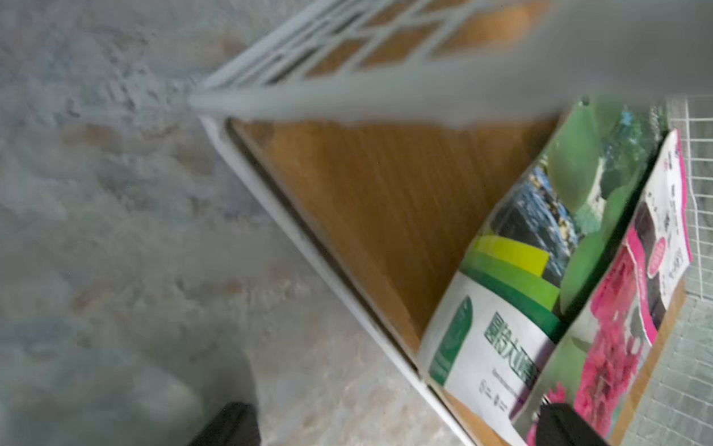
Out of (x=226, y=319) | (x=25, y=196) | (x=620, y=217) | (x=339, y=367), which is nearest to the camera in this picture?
(x=25, y=196)

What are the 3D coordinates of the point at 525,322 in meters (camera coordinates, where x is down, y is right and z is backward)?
(0.031, 0.057, -0.125)

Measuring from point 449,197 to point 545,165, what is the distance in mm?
36

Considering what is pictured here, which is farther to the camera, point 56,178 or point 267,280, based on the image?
point 267,280

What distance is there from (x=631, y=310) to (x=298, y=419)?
0.522 ft

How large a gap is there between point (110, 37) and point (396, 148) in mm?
66

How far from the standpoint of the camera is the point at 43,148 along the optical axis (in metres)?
0.07

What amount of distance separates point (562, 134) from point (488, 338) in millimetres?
70

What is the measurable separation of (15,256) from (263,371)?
0.182 feet

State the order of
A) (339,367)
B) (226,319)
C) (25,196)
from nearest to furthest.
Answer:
(25,196), (226,319), (339,367)

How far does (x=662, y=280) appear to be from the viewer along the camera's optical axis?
0.638 ft

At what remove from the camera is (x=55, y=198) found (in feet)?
0.25

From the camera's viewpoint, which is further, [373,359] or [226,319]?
[373,359]

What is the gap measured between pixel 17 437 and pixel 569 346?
158 millimetres

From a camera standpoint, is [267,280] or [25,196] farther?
[267,280]

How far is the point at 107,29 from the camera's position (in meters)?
0.07

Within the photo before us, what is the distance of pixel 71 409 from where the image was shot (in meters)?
0.08

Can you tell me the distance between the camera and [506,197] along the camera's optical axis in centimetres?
12.2

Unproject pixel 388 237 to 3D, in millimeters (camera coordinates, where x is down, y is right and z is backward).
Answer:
(4, 10, -110)

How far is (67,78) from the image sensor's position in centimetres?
7.3

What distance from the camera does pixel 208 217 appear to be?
0.09m

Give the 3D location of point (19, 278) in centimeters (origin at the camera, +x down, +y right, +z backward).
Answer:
(0.9, -5.9, -7.5)

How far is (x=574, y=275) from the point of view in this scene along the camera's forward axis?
0.14 metres
